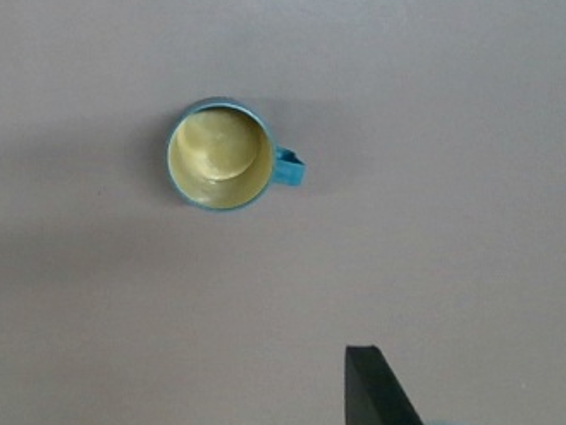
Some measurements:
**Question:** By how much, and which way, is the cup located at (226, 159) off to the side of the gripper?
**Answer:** 4.3 cm to the right.

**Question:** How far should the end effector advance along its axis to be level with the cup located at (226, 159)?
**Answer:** 41.4 cm.

